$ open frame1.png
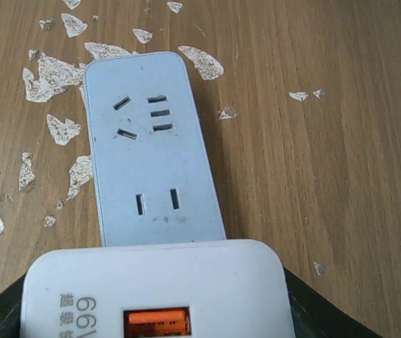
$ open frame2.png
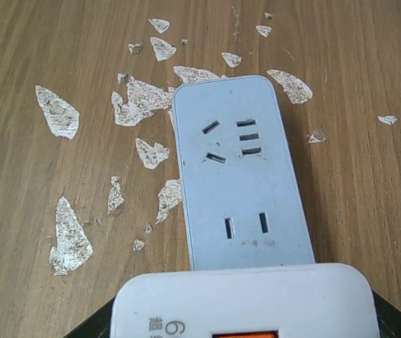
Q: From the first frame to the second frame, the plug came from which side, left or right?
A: Left.
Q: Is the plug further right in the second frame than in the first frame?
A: Yes.
